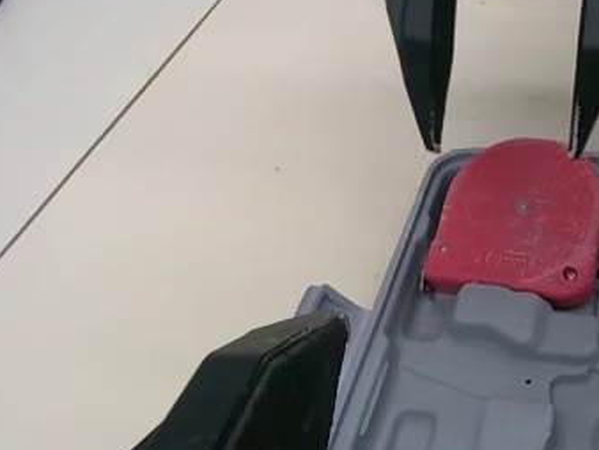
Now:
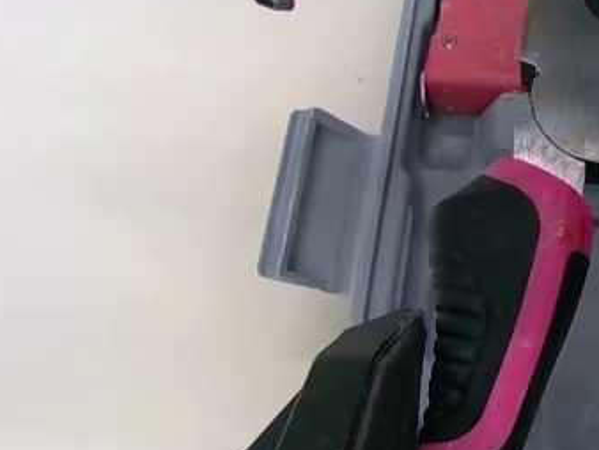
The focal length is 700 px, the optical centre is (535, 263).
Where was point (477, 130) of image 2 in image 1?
[450, 312]
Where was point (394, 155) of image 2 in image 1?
[379, 324]
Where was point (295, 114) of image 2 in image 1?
[309, 289]
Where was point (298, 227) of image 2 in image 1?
hidden
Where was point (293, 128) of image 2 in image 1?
[307, 295]
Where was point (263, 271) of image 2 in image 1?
hidden
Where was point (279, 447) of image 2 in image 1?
on the gripper
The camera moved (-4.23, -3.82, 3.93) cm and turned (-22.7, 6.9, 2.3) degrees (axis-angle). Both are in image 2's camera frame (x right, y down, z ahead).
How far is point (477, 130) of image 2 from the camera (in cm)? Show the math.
In image 1: (450, 312)
Lens distortion: small
With the camera's turn undone = (450, 312) rotated by (22.7, -6.9, -2.3) degrees = (351, 29)
Disparity in x = 351 - 477 = -126 px
Pixels from centre = 351 - 535 = -184 px
Depth = (focal length * move right - pixels from centre * move ahead) / disparity = (700 * (-4.23) - (-184) * 3.93) / (-126) = (-2961 - (-723.12)) / (-126) = -2237.88 / (-126) = 17.8 cm
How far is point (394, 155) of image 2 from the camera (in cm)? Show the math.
In image 1: (379, 324)
Lens distortion: small
With the camera's turn undone = (379, 324) rotated by (22.7, -6.9, -2.3) degrees = (274, 45)
Disparity in x = 274 - 394 = -120 px
Pixels from centre = 274 - 535 = -261 px
Depth = (focal length * move right - pixels from centre * move ahead) / disparity = (700 * (-4.23) - (-261) * 3.93) / (-120) = (-2961 - (-1025.73)) / (-120) = -1935.27 / (-120) = 16.1 cm
